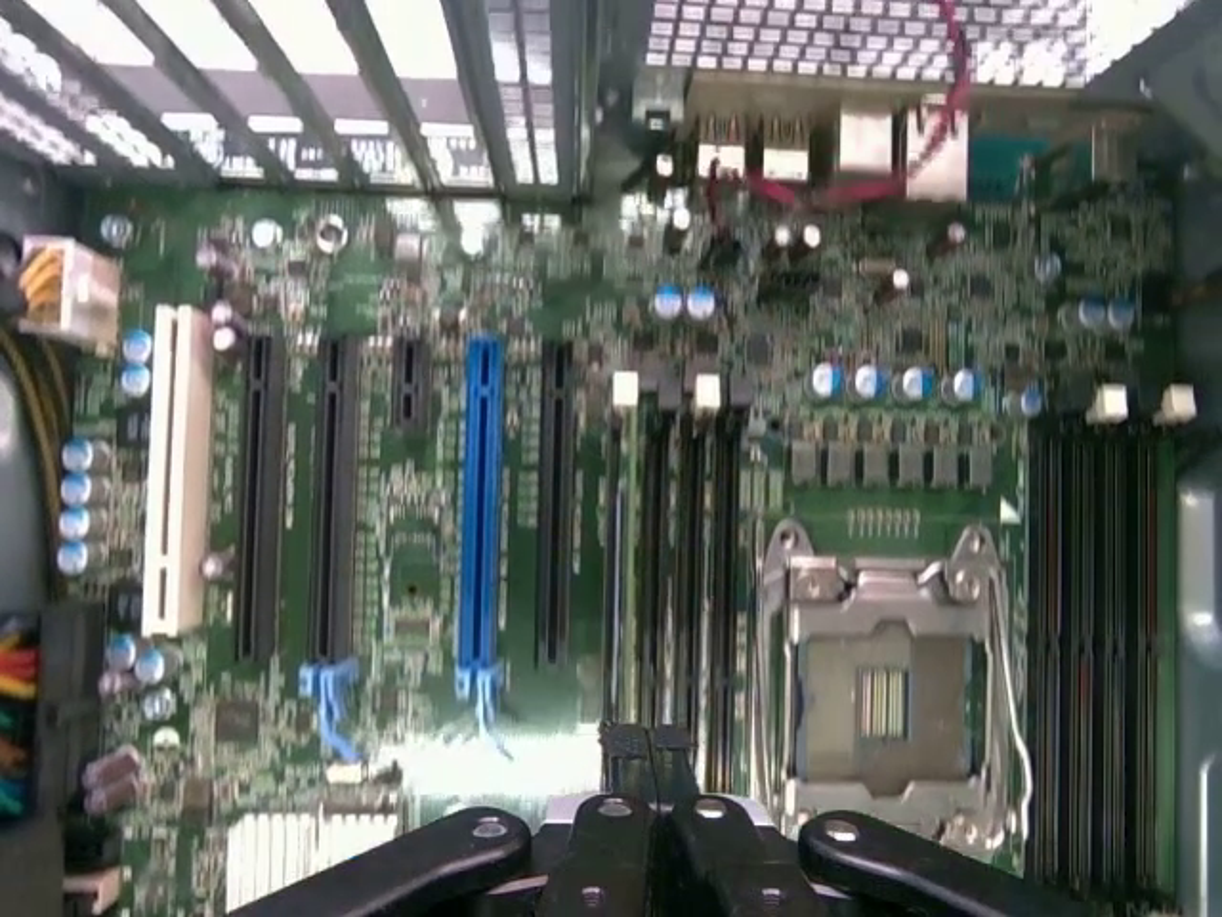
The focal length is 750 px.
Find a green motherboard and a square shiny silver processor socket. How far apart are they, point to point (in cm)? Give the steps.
Green motherboard: pixel (421, 572), depth ≈ 21.4 cm
Square shiny silver processor socket: pixel (888, 696), depth ≈ 21.6 cm
Offset across the image ≈ 13.9 cm
Depth offset = 21.6 − 21.4 = 0.2 cm
Straight-line distance = √(offset across the image² + depth offset²) = √(13.9² + 0.2²) = 13.9 cm
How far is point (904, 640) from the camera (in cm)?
21.6
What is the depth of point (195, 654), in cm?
21.0
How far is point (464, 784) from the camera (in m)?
0.212
